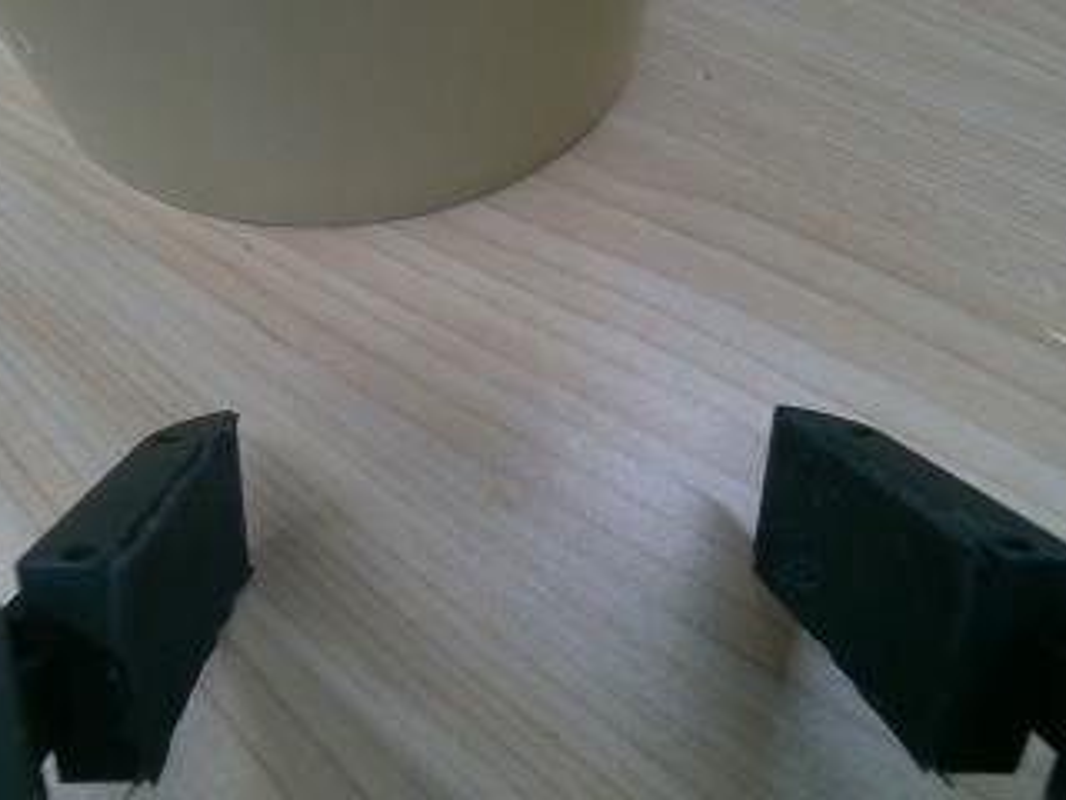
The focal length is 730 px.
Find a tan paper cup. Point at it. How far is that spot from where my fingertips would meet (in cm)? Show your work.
Where the fingertips would meet: at (495, 441), depth ~ 11.2 cm
Tan paper cup: at (291, 111), depth ~ 11.3 cm
Forward = object depth - fingertip depth = 11.3 - 11.2 = 0.1 cm
Right of the fingertips ~ -3.2 cm
Down from the fingertips ~ -5.1 cm
Distance = sqrt(forward**2 + right**2 + down**2) = sqrt(0.1**2 + (-3.2)**2 + (-5.1)**2) = 6.0 cm
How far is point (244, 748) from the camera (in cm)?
9.2
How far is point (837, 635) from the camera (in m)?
0.077
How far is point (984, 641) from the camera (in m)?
0.061
